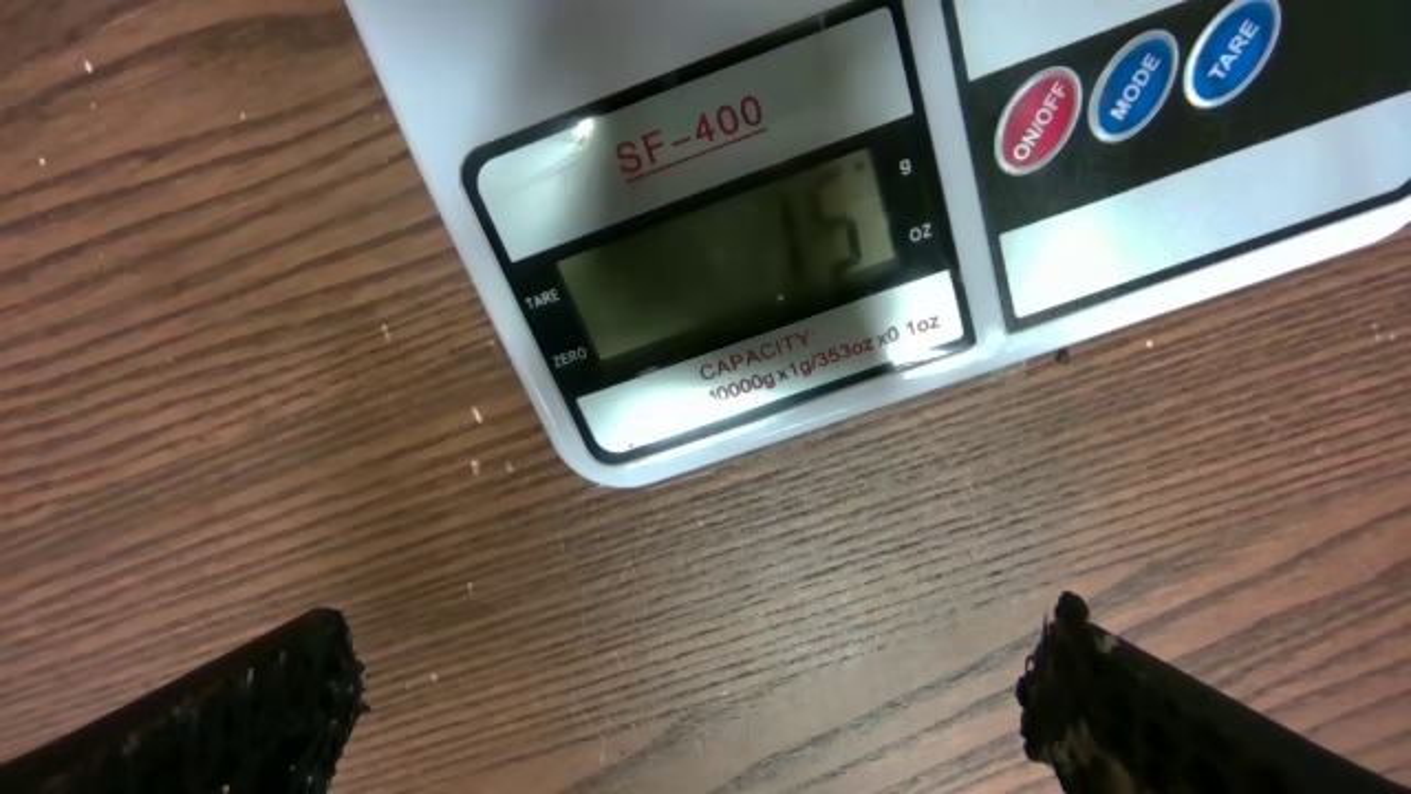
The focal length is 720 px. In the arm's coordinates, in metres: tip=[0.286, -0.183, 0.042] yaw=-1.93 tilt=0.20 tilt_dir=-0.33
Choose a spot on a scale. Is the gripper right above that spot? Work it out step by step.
Scale: at (801, 206)
Spot straight below the gripper: (706, 503)
Error right in the picture ≈ 0.015 m
Error up in the picture ≈ 0.058 m
Picture right, in the arm's axes = (cos(yaw), sin(yaw)) = (cos(-1.93), sin(-1.93)) = (-0.352, -0.936)
Picture up, in the arm's axes = (-sin(yaw), cos(yaw)) = (0.936, -0.352)
Move = error right · picture right + error up · picture up = 0.015 · (-0.352, -0.936) + 0.058 · (0.936, -0.352) = (0.049, -0.034) m
New position = tip + move = (0.286, -0.183) + (0.049, -0.034) = (0.335, -0.217) m
Distance to move = √(0.049² + (-0.034)²) = 0.060 m
Lined up (within 0.02 m)? 0.060 ≥ 0.02, so no
